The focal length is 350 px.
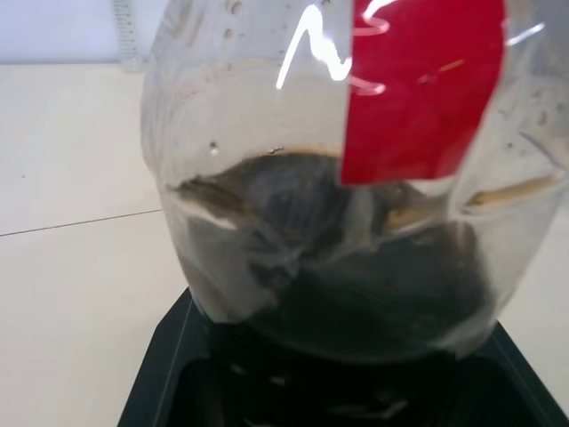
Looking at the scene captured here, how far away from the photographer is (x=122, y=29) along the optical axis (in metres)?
0.468

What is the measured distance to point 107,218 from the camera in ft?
0.701

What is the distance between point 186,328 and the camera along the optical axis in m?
0.064

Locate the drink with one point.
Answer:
[355, 268]

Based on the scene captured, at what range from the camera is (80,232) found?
20.1cm
